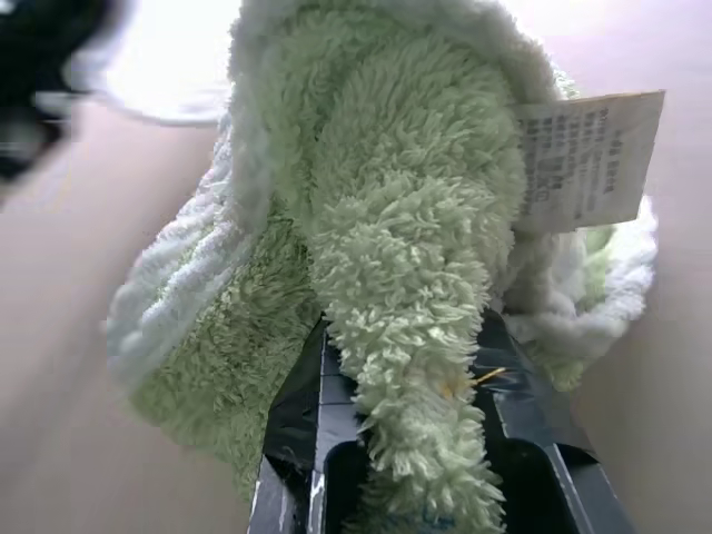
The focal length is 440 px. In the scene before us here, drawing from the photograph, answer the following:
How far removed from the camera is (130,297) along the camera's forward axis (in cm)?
10.6

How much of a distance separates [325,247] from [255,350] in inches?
1.41

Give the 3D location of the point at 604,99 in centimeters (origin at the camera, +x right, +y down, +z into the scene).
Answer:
(4.7, -3.1, 8.0)

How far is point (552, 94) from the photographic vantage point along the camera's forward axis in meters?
0.076

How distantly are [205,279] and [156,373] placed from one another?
2.3cm

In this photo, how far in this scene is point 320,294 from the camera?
0.230 feet

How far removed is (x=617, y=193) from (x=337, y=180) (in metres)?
0.058

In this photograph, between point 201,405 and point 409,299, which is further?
point 201,405

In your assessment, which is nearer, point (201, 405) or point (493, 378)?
point (493, 378)

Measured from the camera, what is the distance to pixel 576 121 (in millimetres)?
80

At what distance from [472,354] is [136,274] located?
0.277 ft

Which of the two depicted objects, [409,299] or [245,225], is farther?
[245,225]

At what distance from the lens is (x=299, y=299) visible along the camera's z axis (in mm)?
93

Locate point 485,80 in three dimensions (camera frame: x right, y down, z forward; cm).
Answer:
(2.3, -3.1, 7.2)

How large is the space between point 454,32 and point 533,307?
0.057m

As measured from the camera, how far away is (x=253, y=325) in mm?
94

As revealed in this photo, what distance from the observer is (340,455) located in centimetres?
5.5

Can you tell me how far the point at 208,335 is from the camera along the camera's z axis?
0.093 m

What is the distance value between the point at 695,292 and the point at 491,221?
105mm

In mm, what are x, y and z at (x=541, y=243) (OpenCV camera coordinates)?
(39, -5, 89)

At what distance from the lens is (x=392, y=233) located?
0.064m
